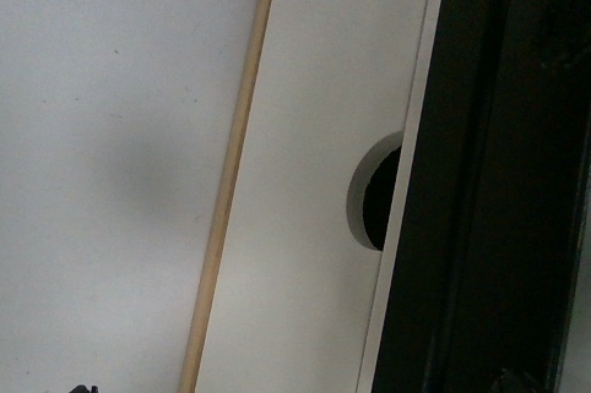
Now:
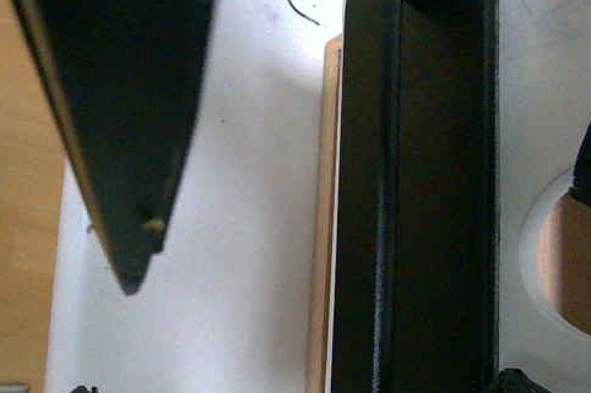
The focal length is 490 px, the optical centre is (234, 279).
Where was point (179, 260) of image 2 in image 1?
[41, 138]
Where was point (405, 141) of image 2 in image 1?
moved
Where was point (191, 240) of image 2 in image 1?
[63, 117]
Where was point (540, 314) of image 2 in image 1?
moved
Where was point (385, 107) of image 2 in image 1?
moved
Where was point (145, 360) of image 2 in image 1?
out of view
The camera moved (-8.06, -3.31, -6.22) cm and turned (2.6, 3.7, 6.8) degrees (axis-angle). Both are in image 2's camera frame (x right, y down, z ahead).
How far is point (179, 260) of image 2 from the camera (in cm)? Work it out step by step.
In image 1: (41, 138)
Lens distortion: small
With the camera's turn undone = (41, 138) rotated by (-2.6, -3.7, -6.8) degrees = (-9, 184)
Disparity in x = -9 - 179 = -188 px
Pixels from centre = -9 - 234 = -243 px
Depth = (focal length * move right - pixels from centre * move ahead) / disparity = (490 * (-8.06) - (-243) * (-6.22)) / (-188) = (-3949.4 - 1511.46) / (-188) = -5460.86 / (-188) = 29.0 cm
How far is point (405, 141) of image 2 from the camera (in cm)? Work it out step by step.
In image 1: it moved, so can't triangulate
Estimated depth: about 11.6 cm
